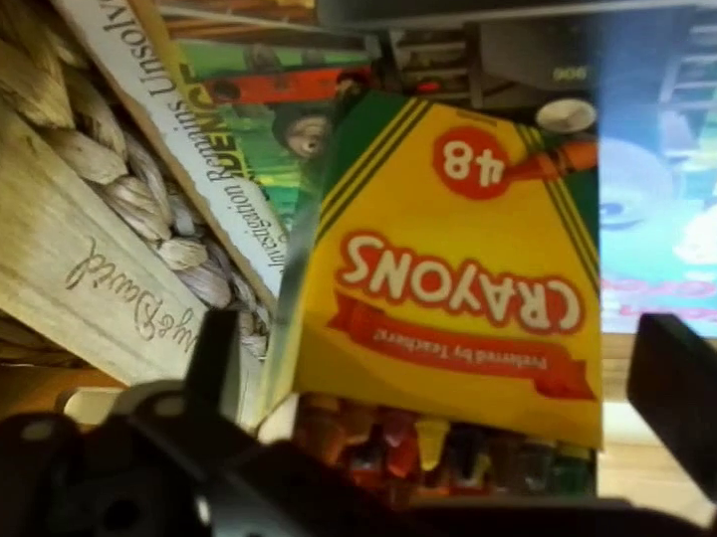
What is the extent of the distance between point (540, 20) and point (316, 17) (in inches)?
2.03

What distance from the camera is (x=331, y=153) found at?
0.186m

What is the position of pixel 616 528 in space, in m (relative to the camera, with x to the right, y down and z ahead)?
(0.032, 0.033, 0.095)

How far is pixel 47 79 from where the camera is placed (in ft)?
0.640

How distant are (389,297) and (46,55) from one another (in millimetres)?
117

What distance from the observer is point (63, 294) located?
21.0cm

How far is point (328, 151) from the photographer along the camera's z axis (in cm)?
18.8

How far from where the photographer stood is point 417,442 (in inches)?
6.51

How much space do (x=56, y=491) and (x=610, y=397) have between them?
345 millimetres

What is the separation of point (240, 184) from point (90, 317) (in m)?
0.075

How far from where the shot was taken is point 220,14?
0.177 meters

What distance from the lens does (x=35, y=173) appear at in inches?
7.70

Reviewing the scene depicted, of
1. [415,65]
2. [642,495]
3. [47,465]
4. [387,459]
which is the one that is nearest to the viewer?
[47,465]

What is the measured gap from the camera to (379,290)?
174 mm

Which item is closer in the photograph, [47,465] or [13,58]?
[47,465]

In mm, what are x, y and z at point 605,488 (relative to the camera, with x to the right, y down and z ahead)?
(144, 129, 446)

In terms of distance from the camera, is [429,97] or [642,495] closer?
[429,97]

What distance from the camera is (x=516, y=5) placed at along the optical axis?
0.545 ft

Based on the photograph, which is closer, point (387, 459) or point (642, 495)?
point (387, 459)

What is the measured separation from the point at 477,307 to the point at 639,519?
0.084m

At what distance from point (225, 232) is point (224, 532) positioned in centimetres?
21.4

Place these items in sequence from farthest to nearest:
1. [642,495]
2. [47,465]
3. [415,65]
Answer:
[642,495]
[415,65]
[47,465]

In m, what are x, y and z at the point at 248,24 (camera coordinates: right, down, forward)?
(-0.027, -0.061, 0.179)
